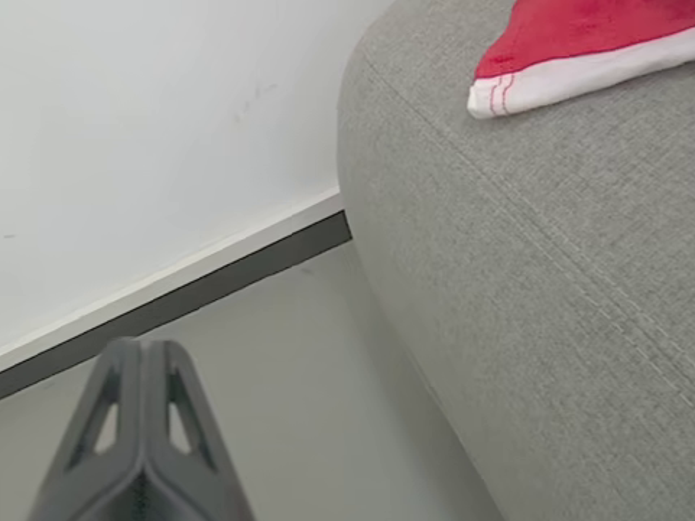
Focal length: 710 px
(1) Please identify which of the point at column 260, row 329 and the point at column 655, row 139 is nearest the camera.
Solution: the point at column 655, row 139
(2) At what distance from the camera does the point at column 88, row 296 appear?
Solution: 77.3 cm
(3) Say the depth of the point at column 62, row 390.
Solution: 79.0 cm
(4) How far from the camera would you say the point at column 666, row 468 is?
Solution: 22.9 cm
